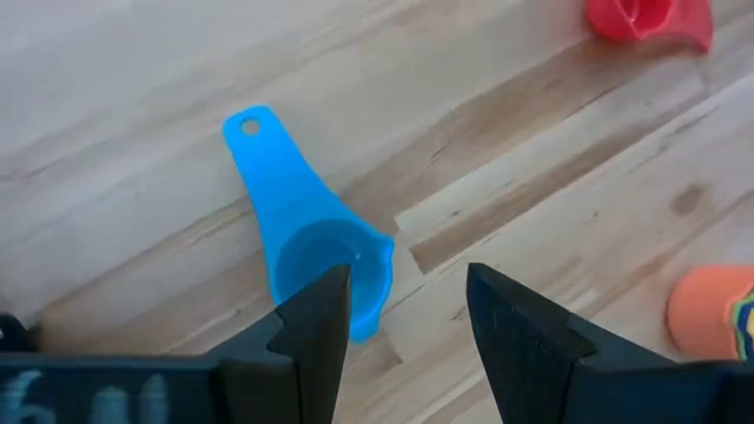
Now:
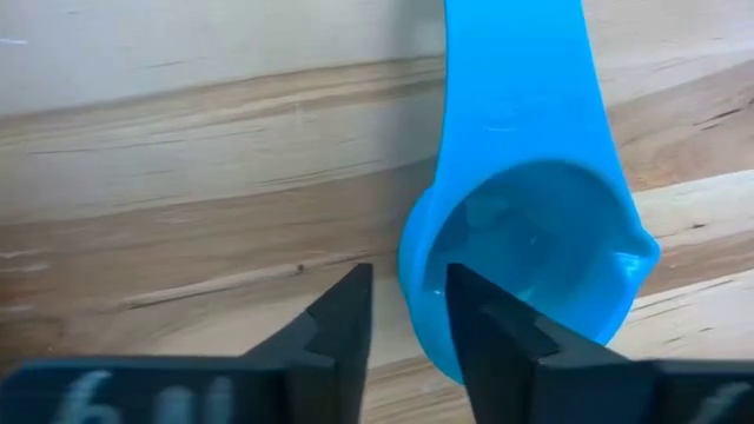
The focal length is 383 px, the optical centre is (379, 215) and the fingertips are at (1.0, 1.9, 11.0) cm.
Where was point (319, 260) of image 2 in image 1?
[244, 304]
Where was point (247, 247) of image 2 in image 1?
[208, 309]
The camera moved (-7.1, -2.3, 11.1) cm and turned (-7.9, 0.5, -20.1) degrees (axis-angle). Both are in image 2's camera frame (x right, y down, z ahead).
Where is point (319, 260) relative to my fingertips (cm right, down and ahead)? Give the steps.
Match in image 1: (244, 304)
Lens distortion: small
Corrected for the turn = (244, 304) rotated by (7.9, -0.5, 20.1) degrees = (229, 200)
Shift in x = 229 - 319 = -90 px
Pixels from centre = 229 - 379 = -150 px
Depth = (focal length * move right - pixels from centre * move ahead) / shift = (383 * (-7.1) - (-150) * 11.1) / (-90) = (-2719.3 - (-1665)) / (-90) = -1054.3 / (-90) = 11.7 cm
Right of the camera = (x - centre x) * depth / focal length = (319 - 379) * 11.7 / 383 = -1.8 cm
Down from the camera = (y - centre y) * depth / focal length = (260 - 215) * 11.7 / 383 = 1.4 cm
Offset = (right, down, depth) - fingertips = (-1.8, 1.4, 11.7) - (1.0, 1.9, 11.0) = (-2.8, -0.5, 0.7) cm
Between the fingers? maybe
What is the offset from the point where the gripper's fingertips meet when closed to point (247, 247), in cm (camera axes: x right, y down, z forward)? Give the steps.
Match in image 1: (208, 309)
Lens distortion: small
Corrected for the turn = (208, 309) rotated by (7.9, -0.5, 20.1) degrees = (194, 192)
Shift in y = 192 - 247 = -55 px
Pixels from centre = 192 - 215 = -23 px
Depth = (focal length * move down - pixels from centre * move ahead) / shift = (383 * (-2.3) - (-23) * 11.1) / (-55) = (-880.9 - (-255.3)) / (-55) = -625.6 / (-55) = 11.4 cm
Right of the camera = (x - centre x) * depth / focal length = (247 - 379) * 11.4 / 383 = -3.9 cm
Down from the camera = (y - centre y) * depth / focal length = (247 - 215) * 11.4 / 383 = 1.0 cm
Offset = (right, down, depth) - fingertips = (-3.9, 1.0, 11.4) - (1.0, 1.9, 11.0) = (-4.9, -0.9, 0.4) cm
Between the fingers? maybe
